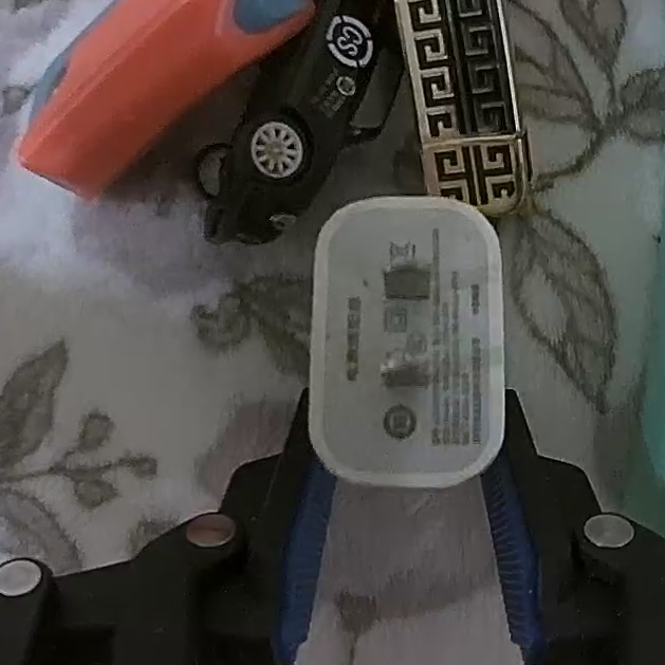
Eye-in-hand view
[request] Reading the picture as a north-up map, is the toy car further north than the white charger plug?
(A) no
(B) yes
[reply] (B)
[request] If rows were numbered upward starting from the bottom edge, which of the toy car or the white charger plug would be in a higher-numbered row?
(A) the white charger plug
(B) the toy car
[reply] (B)
